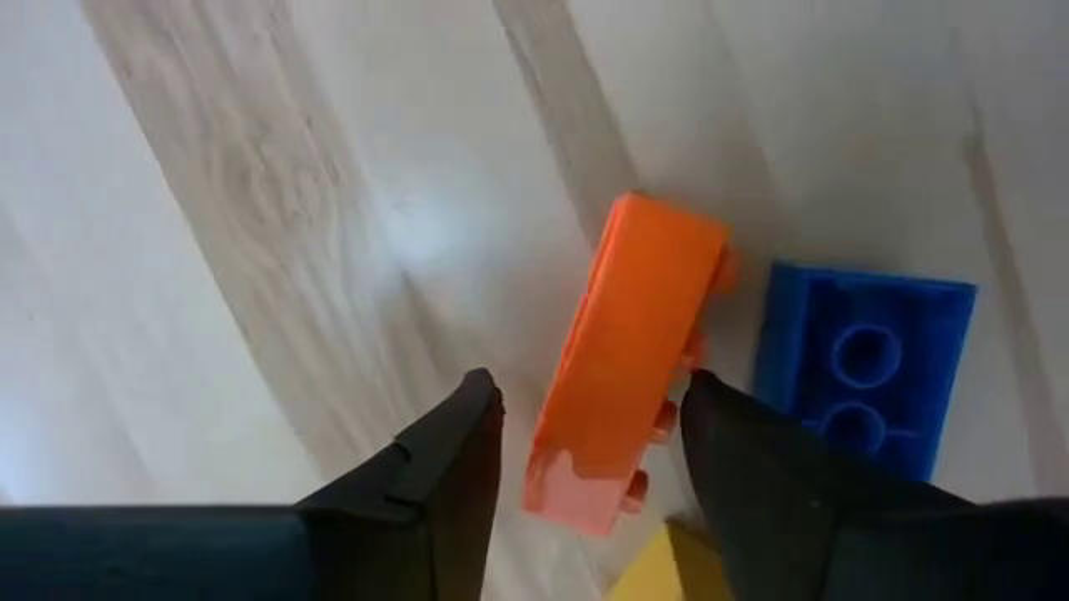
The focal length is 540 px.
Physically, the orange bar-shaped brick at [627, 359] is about 67 mm in length.
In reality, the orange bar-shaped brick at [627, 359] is 21 mm wide.
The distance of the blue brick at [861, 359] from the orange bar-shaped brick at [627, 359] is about 46 mm.
